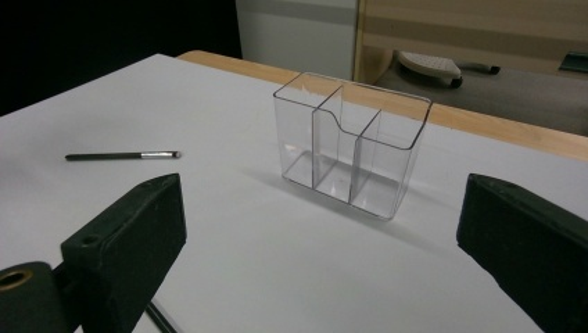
- If you measured straight from the spot at pixel [380, 92] to the spot at pixel [447, 120] with a ruler, what would you get? Reply in plain English.
- Taking depth into account, the spot at pixel [380, 92] and the spot at pixel [447, 120] are 219 millimetres apart.
- Tell me: the spot at pixel [380, 92] or the spot at pixel [50, 139], which is nearer the camera? Reply in plain English.
- Weighing the spot at pixel [380, 92] against the spot at pixel [50, 139] for camera distance, the nearer is the spot at pixel [380, 92].
- What's the extra depth of the spot at pixel [434, 225] beyond the spot at pixel [502, 280]? Reply in plain English.
- Along the viewing axis, the spot at pixel [434, 225] lies beyond the spot at pixel [502, 280] by 200 millimetres.
- Find the distance between the spot at pixel [462, 120] and the camera. Reply in plain English.
- From the lens, the spot at pixel [462, 120] is about 441 millimetres away.
- Is the spot at pixel [447, 120] more in the foreground than the spot at pixel [400, 158]?
- no
